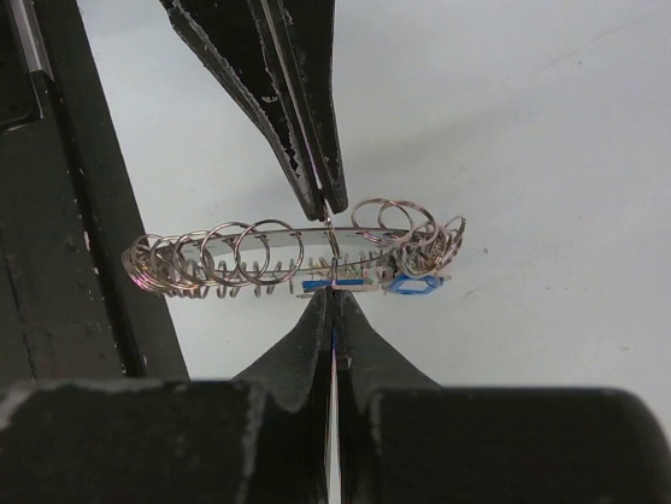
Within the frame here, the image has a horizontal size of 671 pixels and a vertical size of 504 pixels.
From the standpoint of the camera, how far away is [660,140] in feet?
1.340

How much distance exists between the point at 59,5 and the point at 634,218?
1.728ft

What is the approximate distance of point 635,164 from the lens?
404mm

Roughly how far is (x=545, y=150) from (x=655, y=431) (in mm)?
414

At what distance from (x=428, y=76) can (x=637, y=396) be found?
1.025 feet

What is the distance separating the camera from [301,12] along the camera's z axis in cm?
11.6

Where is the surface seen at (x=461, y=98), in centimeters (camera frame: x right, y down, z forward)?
(11.0, -13.4, 40.6)

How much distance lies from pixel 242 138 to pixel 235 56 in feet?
0.894

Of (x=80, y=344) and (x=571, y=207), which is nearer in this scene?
(x=80, y=344)

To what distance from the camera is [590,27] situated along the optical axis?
16.74 inches

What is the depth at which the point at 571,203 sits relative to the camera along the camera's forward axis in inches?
15.58

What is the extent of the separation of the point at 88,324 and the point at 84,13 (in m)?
0.266

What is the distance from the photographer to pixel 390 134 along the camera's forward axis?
1.298ft

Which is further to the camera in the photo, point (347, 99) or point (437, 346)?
point (347, 99)

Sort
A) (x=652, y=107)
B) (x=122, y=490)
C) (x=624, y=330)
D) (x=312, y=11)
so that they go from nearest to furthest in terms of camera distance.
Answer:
(x=122, y=490) → (x=312, y=11) → (x=624, y=330) → (x=652, y=107)

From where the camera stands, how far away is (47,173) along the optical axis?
0.367 meters

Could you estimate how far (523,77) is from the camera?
16.26 inches

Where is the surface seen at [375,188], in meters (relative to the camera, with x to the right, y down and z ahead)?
(0.032, -0.052, 0.384)

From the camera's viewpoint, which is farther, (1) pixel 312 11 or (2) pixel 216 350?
(2) pixel 216 350

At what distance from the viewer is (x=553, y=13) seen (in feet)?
1.396

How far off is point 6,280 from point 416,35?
38.8cm

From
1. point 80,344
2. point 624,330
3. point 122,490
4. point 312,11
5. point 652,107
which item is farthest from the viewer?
point 652,107

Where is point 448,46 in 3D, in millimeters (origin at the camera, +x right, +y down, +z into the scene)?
(101, -183, 414)
